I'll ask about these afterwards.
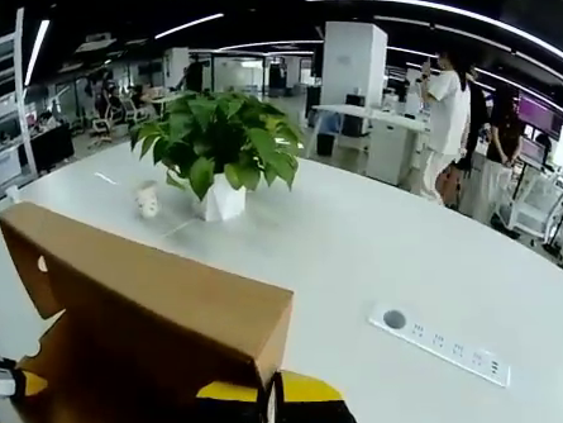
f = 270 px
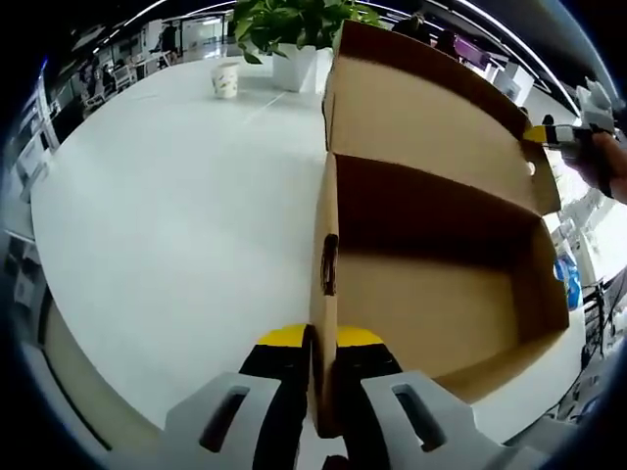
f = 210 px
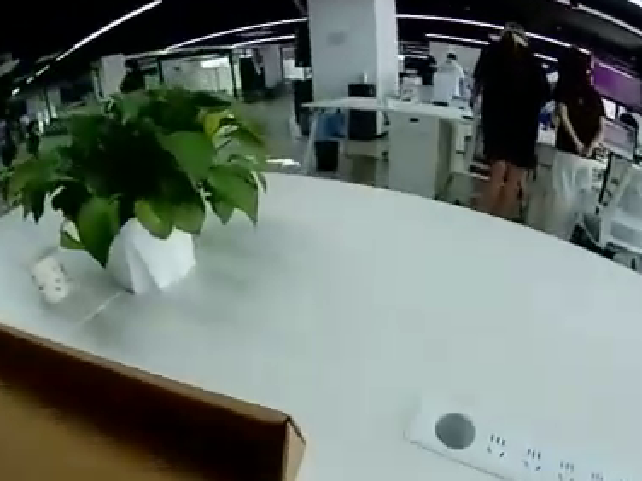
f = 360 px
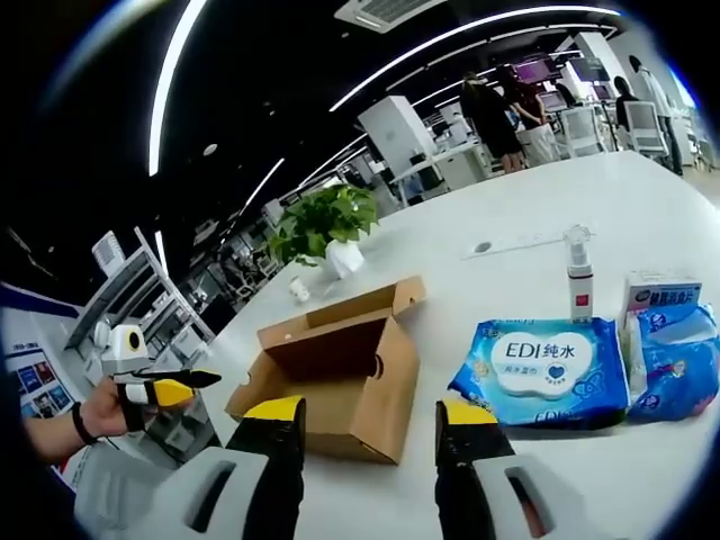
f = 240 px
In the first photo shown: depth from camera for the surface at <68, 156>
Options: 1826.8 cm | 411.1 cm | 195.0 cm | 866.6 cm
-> 195.0 cm
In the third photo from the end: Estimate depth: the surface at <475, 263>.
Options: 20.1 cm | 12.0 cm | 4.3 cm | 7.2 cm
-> 20.1 cm
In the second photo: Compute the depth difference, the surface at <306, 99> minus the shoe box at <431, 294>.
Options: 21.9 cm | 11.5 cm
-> 21.9 cm
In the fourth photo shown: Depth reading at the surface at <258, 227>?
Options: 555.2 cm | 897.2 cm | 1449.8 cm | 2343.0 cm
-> 555.2 cm
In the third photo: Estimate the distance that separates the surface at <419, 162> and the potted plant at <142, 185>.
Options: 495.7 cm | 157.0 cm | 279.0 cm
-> 279.0 cm
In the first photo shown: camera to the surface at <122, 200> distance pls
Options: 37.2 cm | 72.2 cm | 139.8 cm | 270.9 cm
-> 72.2 cm
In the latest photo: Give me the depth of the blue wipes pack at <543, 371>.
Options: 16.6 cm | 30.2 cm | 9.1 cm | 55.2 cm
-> 16.6 cm
